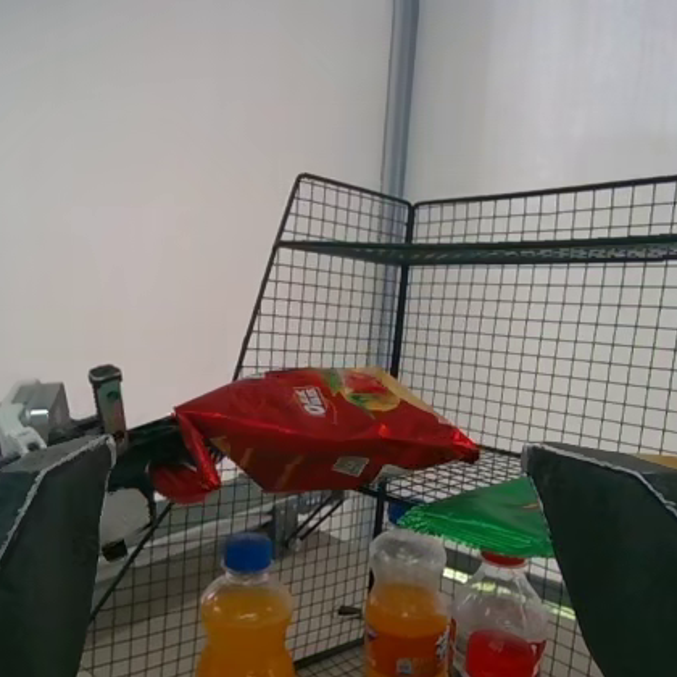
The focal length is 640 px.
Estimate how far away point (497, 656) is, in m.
0.282
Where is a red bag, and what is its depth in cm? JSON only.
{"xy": [305, 427], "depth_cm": 31.1}
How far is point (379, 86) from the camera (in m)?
0.841
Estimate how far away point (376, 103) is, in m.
0.845
